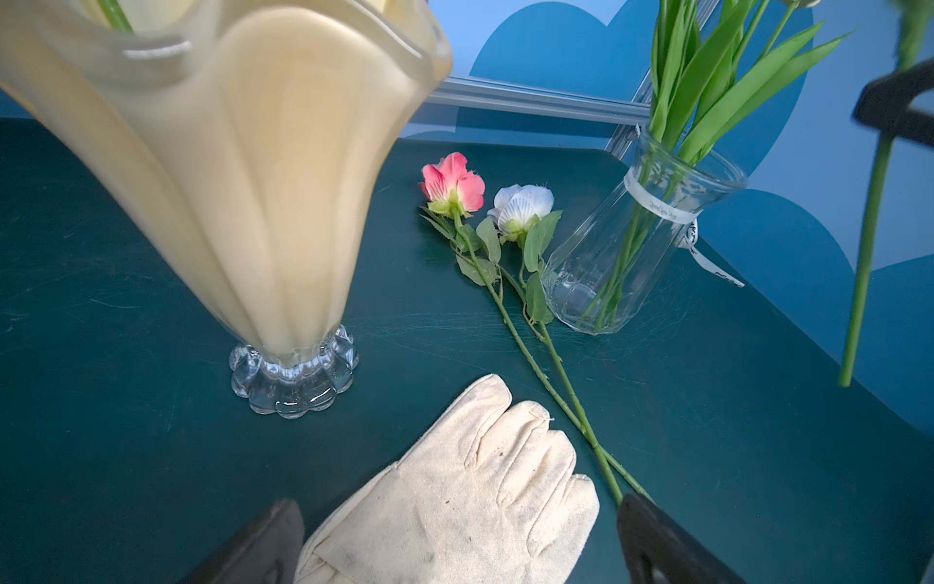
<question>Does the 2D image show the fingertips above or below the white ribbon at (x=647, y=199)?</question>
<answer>below</answer>
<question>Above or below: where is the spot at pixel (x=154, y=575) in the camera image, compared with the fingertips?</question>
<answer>below</answer>
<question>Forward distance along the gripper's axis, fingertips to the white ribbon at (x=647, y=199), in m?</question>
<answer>0.217 m</answer>
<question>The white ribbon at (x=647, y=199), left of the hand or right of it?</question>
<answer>right</answer>
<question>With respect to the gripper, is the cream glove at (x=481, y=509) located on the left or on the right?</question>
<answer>right</answer>
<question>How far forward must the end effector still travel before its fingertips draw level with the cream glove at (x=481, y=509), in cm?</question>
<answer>8.4 cm</answer>
